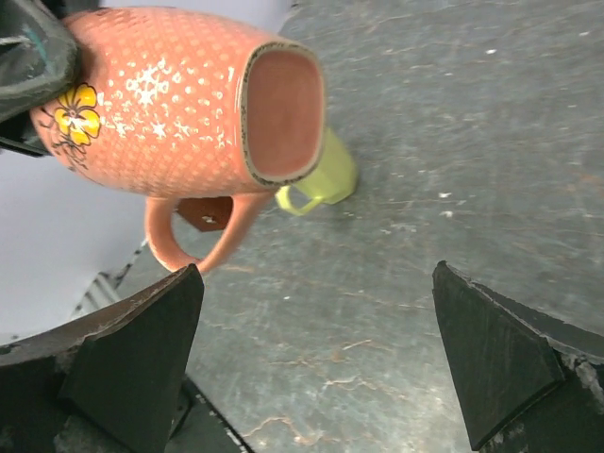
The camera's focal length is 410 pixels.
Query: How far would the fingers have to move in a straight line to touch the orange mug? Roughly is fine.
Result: 68 mm
